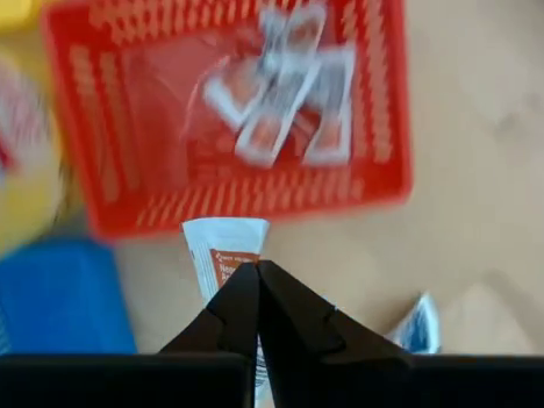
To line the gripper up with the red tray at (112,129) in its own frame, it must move 1.0 in up.
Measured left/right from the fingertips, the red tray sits 2.7 in left.
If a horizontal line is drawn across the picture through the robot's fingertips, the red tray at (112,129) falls above it.
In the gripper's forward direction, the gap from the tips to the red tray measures 4.4 in.
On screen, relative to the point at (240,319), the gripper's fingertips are higher.
